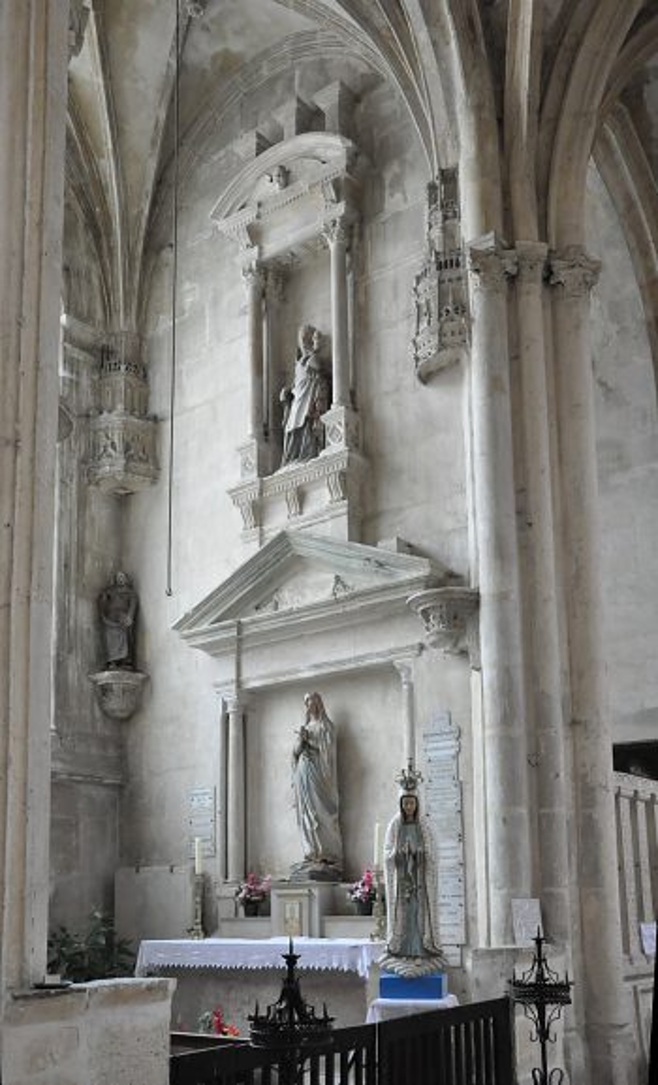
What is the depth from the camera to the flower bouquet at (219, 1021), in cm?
1043.8
